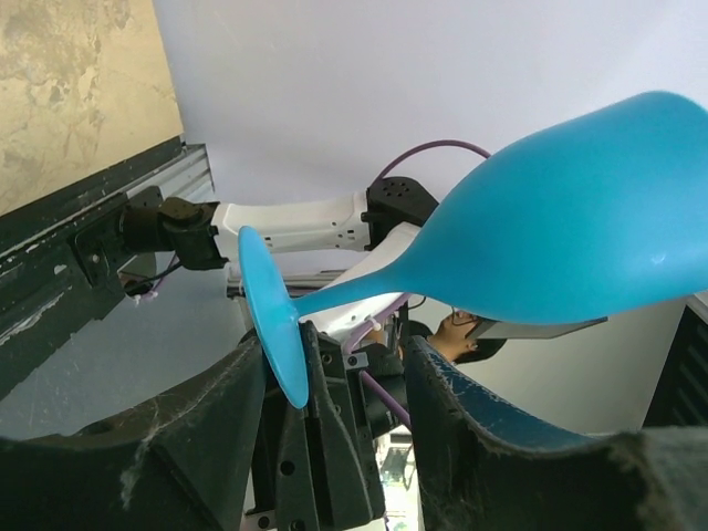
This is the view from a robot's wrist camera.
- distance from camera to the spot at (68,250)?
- 49.2 cm
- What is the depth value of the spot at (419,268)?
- 17.9 cm
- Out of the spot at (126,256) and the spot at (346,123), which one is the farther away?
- the spot at (346,123)
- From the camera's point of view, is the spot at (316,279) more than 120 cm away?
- no
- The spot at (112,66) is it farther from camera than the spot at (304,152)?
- no
